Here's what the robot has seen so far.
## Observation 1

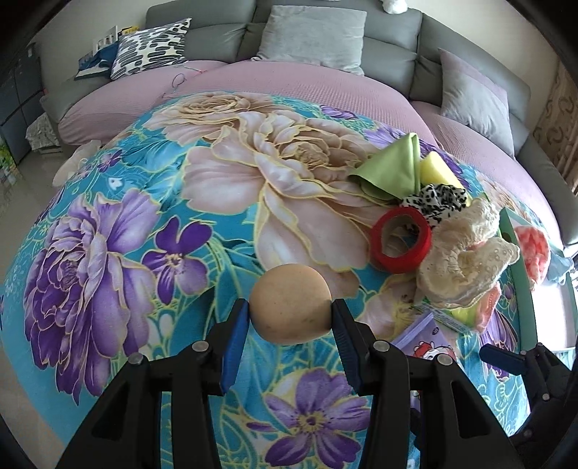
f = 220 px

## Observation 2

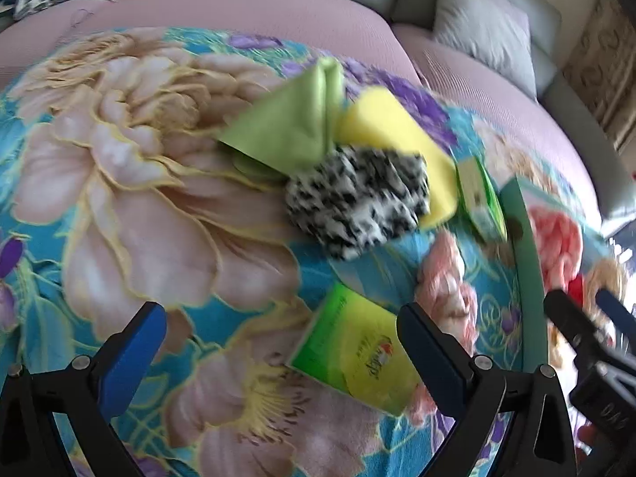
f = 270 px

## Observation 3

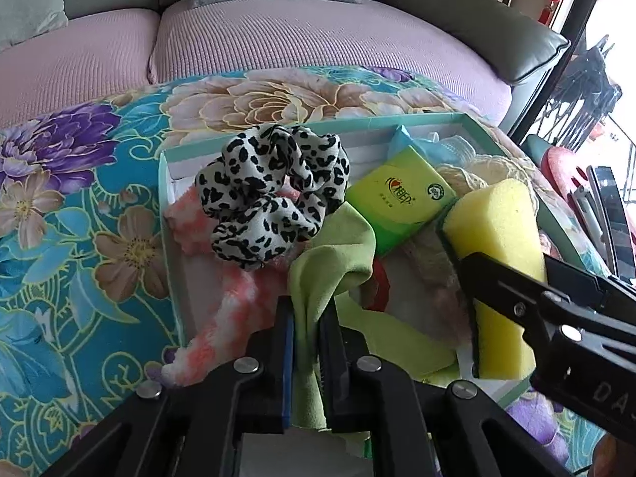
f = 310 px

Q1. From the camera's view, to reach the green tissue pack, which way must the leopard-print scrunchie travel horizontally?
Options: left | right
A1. right

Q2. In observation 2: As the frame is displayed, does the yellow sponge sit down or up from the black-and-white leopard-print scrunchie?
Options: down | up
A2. up

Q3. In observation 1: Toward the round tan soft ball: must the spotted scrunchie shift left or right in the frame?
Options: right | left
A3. left

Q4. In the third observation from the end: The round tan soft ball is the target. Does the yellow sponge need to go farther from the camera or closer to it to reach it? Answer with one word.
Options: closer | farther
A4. closer

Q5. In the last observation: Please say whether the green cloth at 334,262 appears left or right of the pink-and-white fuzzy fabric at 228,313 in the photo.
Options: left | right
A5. right

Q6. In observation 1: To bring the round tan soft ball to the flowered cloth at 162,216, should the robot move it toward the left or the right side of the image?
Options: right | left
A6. left

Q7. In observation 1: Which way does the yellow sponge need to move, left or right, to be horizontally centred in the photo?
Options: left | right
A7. left

